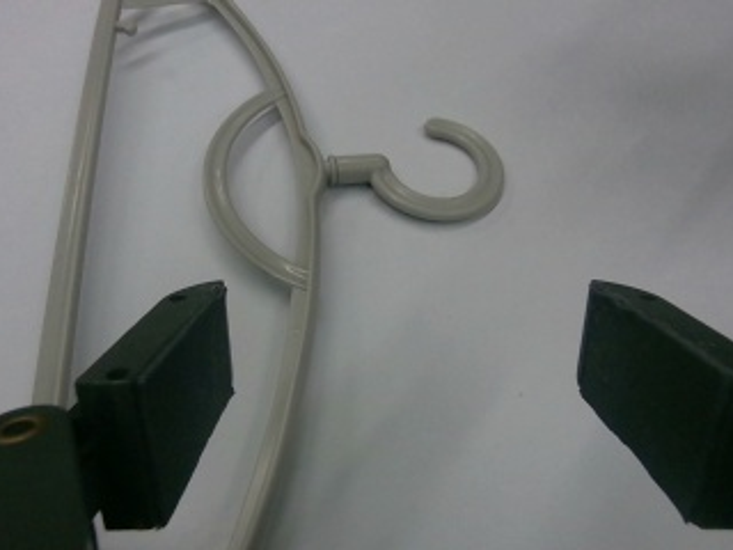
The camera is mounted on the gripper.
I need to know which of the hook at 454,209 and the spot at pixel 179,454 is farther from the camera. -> The hook at 454,209, I'd say.
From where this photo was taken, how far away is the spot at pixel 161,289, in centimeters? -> The depth is 19.4 centimeters.
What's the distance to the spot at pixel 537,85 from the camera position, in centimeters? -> 27.6 centimeters, roughly.
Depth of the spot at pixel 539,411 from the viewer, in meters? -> Around 0.173 meters.
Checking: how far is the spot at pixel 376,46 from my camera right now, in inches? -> About 11.4 inches.
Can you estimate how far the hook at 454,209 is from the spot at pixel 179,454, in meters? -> 0.165 meters
